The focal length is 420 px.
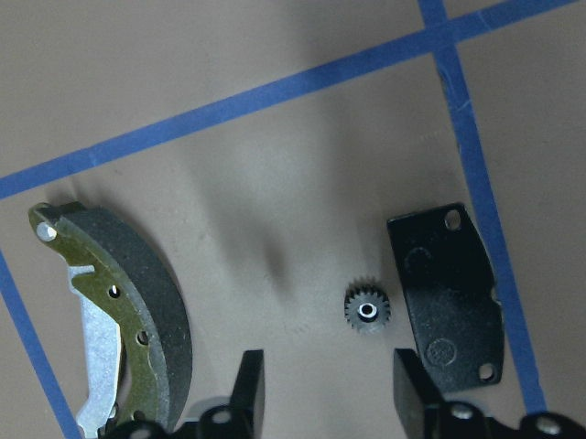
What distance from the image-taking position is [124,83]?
19.8 cm

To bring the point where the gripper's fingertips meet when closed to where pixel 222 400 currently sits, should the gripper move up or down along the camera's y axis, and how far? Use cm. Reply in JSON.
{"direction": "down", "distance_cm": 3.7}

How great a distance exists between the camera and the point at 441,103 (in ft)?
0.618

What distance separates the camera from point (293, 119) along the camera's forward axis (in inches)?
7.67

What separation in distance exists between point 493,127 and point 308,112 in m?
0.083

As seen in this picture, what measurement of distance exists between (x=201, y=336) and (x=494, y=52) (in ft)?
0.627

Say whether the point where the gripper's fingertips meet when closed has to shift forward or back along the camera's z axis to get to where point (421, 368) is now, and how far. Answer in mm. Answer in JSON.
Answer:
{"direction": "back", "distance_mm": 22}

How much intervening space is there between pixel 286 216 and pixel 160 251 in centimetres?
6.5

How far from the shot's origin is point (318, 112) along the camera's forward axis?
19.3 cm

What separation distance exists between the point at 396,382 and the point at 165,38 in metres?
0.176

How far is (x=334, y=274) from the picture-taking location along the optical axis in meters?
0.206

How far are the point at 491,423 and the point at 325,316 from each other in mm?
106

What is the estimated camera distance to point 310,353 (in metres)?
0.214

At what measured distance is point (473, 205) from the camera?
195 mm

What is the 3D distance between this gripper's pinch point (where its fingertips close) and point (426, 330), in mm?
62

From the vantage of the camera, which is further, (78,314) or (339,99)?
(78,314)

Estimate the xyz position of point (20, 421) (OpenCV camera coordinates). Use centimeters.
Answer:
(-15.3, 11.2, 23.5)

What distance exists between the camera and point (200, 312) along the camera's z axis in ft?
0.705

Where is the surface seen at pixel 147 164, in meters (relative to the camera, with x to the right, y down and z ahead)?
(-0.071, -0.027, 0.204)

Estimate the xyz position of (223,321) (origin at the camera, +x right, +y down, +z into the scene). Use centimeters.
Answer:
(-3.6, 5.1, 21.5)

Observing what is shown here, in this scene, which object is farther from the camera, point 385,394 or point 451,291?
point 385,394

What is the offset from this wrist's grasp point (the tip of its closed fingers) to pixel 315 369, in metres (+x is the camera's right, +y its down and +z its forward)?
(-0.002, 0.018, 0.055)

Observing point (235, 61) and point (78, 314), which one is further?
point (78, 314)

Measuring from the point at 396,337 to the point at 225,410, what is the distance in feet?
0.386

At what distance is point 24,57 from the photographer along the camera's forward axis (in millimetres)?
199
